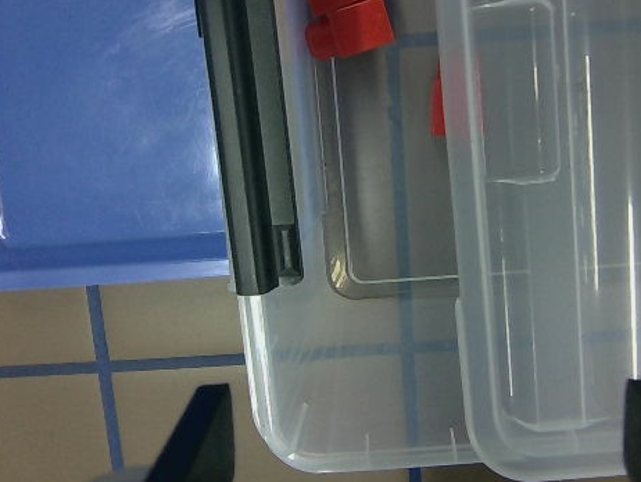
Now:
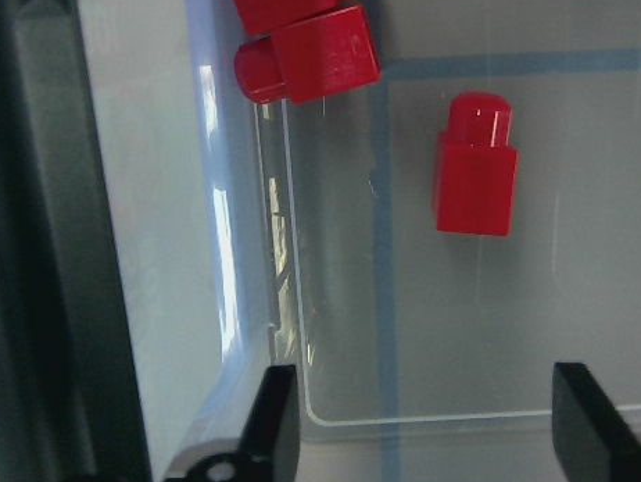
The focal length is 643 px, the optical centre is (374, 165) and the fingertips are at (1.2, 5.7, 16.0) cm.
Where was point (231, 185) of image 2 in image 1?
[302, 109]
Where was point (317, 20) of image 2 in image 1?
[356, 5]
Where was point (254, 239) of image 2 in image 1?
[314, 151]
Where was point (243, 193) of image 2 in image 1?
[309, 118]
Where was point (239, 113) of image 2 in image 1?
[306, 65]
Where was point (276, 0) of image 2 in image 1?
out of view
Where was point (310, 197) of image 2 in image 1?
[348, 125]
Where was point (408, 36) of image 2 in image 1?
[411, 19]
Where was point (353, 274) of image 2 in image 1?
[378, 175]
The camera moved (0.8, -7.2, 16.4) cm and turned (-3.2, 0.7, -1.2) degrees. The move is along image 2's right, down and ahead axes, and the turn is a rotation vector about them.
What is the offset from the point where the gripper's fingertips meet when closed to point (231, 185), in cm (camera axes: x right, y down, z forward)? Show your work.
In image 1: (302, 109)
Lens distortion: small
Without the rotation = (302, 109) rotated by (3.2, -0.7, 1.2) degrees = (295, 71)
Shift in y = 71 - 185 = -114 px
Pixels from centre = 71 - 165 = -94 px
Depth = (focal length × move down - pixels from centre × move ahead) / shift = (643 × (-7.2) - (-94) × 16.4) / (-114) = (-4629.6 - (-1541.6)) / (-114) = -3088 / (-114) = 27.1 cm
Right of the camera = (x - centre x) × depth / focal length = (231 - 374) × 27.1 / 643 = -6.0 cm
Down from the camera = (y - centre y) × depth / focal length = (185 - 165) × 27.1 / 643 = 0.8 cm
From the fingertips = (right, down, depth) - fingertips = (-6.0, 0.8, 27.1) - (1.2, 5.7, 16.0) = (-7.2, -4.9, 11.1) cm
Between the fingers? no
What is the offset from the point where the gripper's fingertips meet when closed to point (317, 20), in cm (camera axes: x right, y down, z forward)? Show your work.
In image 1: (356, 5)
Lens distortion: small
Without the rotation = (356, 5) rotated by (3.2, -0.7, 1.2) degrees = (352, -34)
Shift in y = -34 - 20 = -54 px
Pixels from centre = -34 - 165 = -199 px
Depth = (focal length × move down - pixels from centre × move ahead) / shift = (643 × (-7.2) - (-199) × 16.4) / (-54) = (-4629.6 - (-3263.6)) / (-54) = -1366 / (-54) = 25.3 cm
Right of the camera = (x - centre x) × depth / focal length = (317 - 374) × 25.3 / 643 = -2.2 cm
Down from the camera = (y - centre y) × depth / focal length = (20 - 165) × 25.3 / 643 = -5.7 cm
From the fingertips = (right, down, depth) - fingertips = (-2.2, -5.7, 25.3) - (1.2, 5.7, 16.0) = (-3.4, -11.4, 9.3) cm
Between the fingers? no
